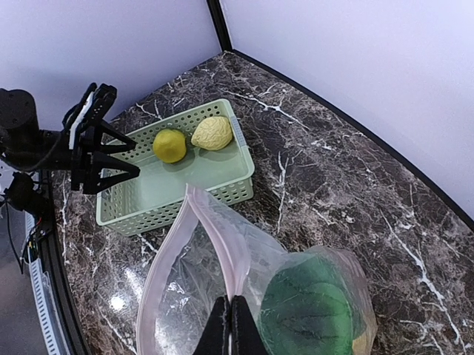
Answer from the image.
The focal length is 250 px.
The left/right displacement of the yellow lemon at (170, 140) relative to the tool tip is 0.121 m to the left.
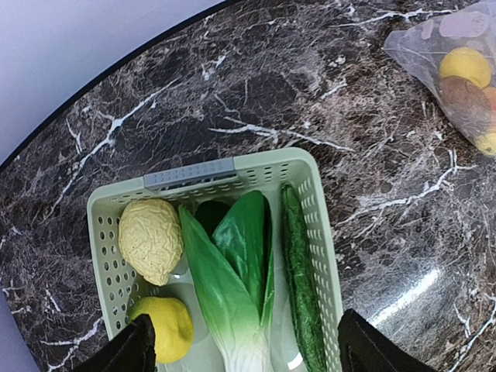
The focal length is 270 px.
The left/right displacement of the bok choy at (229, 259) relative to the tool tip is 0.013 m to the left.
